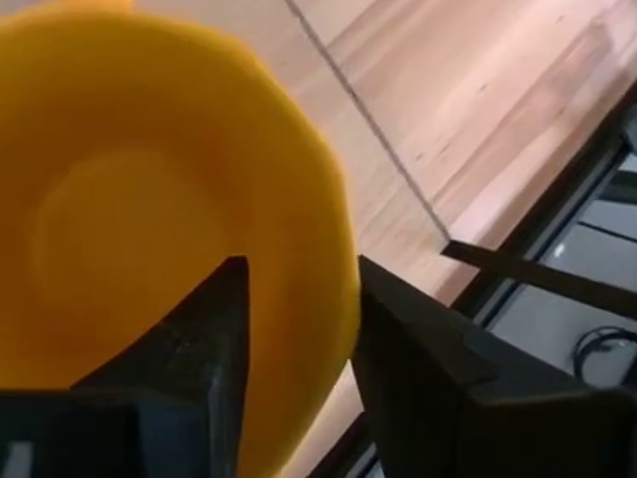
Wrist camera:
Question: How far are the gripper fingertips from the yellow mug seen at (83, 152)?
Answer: It measures 0.064 m.

